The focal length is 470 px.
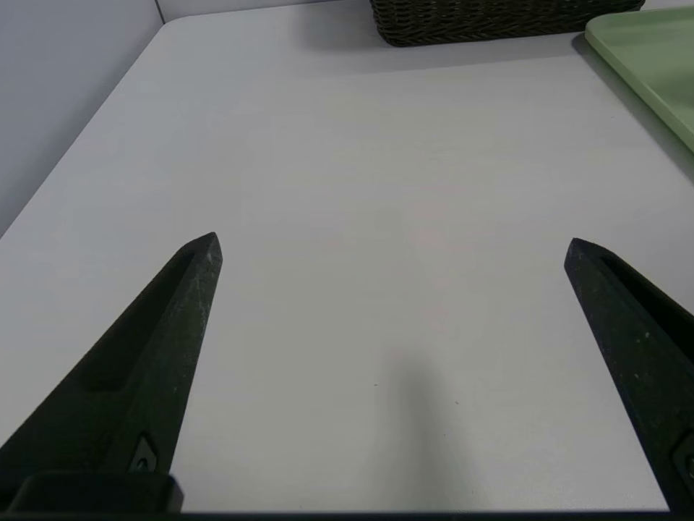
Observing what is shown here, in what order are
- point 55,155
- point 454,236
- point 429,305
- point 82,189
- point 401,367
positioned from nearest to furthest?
point 401,367
point 429,305
point 454,236
point 82,189
point 55,155

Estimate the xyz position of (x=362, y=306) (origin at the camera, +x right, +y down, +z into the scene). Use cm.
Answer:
(0.8, 2.2, 22.2)

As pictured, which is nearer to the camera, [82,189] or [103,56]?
[82,189]

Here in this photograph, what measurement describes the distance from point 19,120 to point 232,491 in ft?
1.02

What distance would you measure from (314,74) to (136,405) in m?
0.39

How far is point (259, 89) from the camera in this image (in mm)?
403

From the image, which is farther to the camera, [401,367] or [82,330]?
[82,330]

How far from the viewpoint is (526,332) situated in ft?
0.66

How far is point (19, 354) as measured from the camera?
0.734ft

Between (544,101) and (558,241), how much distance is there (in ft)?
0.50

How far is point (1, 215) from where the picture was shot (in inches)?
12.14

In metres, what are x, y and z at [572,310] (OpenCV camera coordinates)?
(0.102, 0.022, 0.208)

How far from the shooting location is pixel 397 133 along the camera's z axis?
0.33 meters

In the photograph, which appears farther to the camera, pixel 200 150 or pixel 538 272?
pixel 200 150

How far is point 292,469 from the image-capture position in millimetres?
171

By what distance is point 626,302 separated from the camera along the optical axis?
9.3 cm

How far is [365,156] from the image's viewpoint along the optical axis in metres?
0.31

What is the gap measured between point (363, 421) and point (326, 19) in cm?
46.4

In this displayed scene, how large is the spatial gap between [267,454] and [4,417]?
11.9 cm

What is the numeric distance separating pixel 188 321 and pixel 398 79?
1.125 ft

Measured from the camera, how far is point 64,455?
0.06 meters

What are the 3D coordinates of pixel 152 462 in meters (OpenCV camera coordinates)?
(-0.033, 0.034, 0.079)

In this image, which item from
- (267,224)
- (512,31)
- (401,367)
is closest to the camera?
(401,367)
